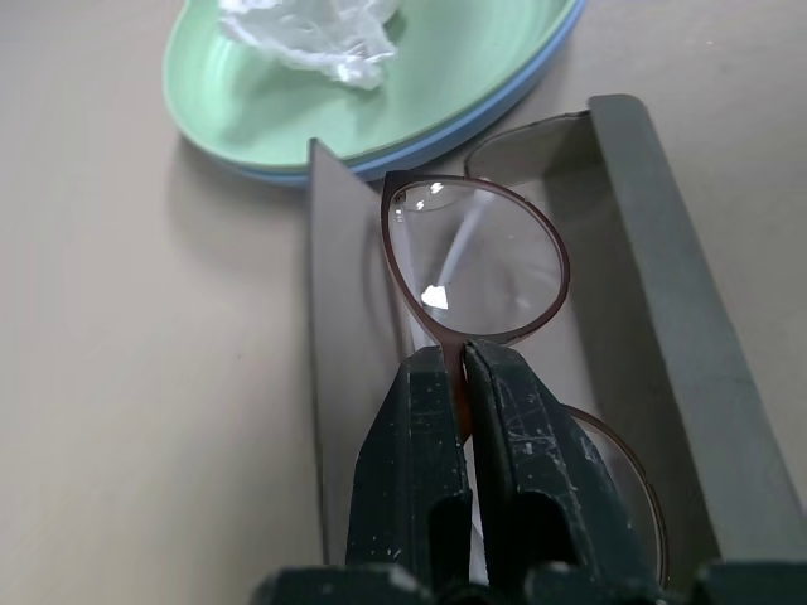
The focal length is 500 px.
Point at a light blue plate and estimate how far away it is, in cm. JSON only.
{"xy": [536, 64], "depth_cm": 17.3}
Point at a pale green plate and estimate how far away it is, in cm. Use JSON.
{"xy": [416, 88], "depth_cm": 20.6}
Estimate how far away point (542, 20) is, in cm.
18.7
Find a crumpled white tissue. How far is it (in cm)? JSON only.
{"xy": [317, 30], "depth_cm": 21.7}
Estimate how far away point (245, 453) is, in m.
0.17
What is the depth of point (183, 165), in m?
0.25
